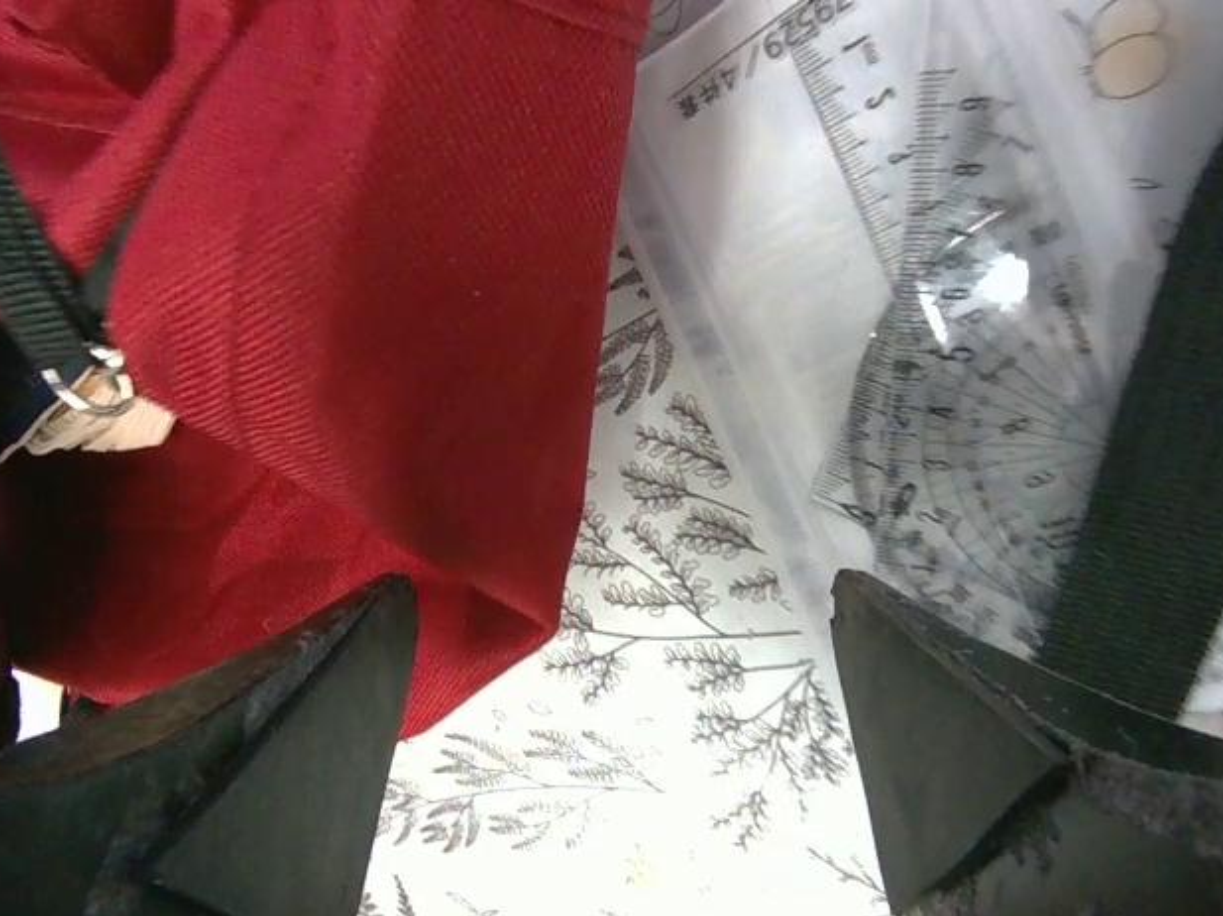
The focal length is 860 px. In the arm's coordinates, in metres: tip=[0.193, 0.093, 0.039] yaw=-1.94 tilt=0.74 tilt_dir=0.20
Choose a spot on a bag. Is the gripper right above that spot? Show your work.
Bag: at (258, 199)
Where the gripper would land: (705, 527)
Error right in the picture ≈ -0.029 m
Error up in the picture ≈ 0.064 m
Picture right, in the arm's axes = (cos(yaw), sin(yaw)) = (cos(-1.94), sin(-1.94)) = (-0.361, -0.933)
Picture up, in the arm's axes = (-sin(yaw), cos(yaw)) = (0.933, -0.361)
Move = error right × picture right + error up × picture up = -0.029 × (-0.361, -0.933) + 0.064 × (0.933, -0.361) = (0.070, 0.004) m
New position = tip + move = (0.193, 0.093) + (0.070, 0.004) = (0.263, 0.097) m
Distance to move = √(0.070² + 0.004²) = 0.070 m
Lined up (within 0.02 m)? 0.070 ≥ 0.02, so no
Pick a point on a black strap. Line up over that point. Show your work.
Black strap: at (1204, 417)
Where the gripper would land: (705, 527)
Error right in the picture ≈ 0.085 m
Error up in the picture ≈ 0.032 m
Picture right, in the arm's axes = (cos(yaw), sin(yaw)) = (cos(-1.94), sin(-1.94)) = (-0.361, -0.933)
Picture up, in the arm's axes = (-sin(yaw), cos(yaw)) = (0.933, -0.361)
Move = error right × picture right + error up × picture up = 0.085 × (-0.361, -0.933) + 0.032 × (0.933, -0.361) = (-0.001, -0.091) m
New position = tip + move = (0.193, 0.093) + (-0.001, -0.091) = (0.192, 0.002) m
Distance to move = √((-0.001)² + (-0.091)²) = 0.091 m
Lined up already (within 0.02 m)? 0.091 ≥ 0.02, so no
